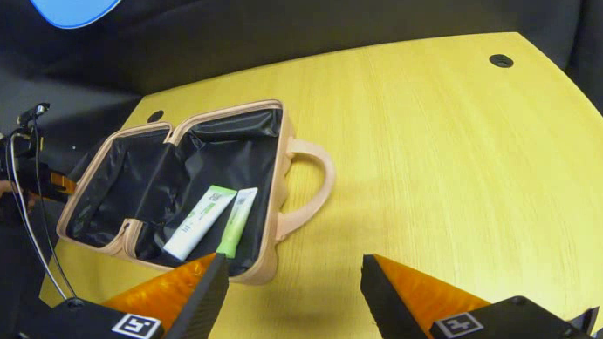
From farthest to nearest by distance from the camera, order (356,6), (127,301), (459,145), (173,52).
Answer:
(173,52), (356,6), (459,145), (127,301)

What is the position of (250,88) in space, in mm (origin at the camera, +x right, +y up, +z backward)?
(-119, 212, -610)

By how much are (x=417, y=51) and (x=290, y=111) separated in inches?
13.25

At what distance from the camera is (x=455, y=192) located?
0.344 m

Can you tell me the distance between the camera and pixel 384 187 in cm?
38.1

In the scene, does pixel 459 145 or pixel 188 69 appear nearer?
pixel 459 145

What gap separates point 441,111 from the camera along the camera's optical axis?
0.433 metres

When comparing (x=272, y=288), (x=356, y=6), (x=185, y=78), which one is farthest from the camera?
(x=185, y=78)

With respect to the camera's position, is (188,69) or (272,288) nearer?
(272,288)

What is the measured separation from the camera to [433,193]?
0.353 meters

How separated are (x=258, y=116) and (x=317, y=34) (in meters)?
0.273

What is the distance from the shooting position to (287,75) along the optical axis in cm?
60.3

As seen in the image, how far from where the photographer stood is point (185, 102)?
0.655 m

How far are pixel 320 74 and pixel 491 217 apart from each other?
467 millimetres

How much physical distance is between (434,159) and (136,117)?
0.757 m

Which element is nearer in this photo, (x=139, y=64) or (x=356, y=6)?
(x=356, y=6)

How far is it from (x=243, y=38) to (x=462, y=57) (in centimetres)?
49.6

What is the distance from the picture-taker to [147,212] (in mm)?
377

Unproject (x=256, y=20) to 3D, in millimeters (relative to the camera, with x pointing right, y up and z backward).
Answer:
(-92, 348, -493)

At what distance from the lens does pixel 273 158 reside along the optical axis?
43.5 centimetres

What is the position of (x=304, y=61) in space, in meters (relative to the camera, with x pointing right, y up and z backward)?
(0.008, 0.293, -0.621)

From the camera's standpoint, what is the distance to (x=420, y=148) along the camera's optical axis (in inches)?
15.87

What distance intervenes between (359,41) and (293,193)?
1.400 feet
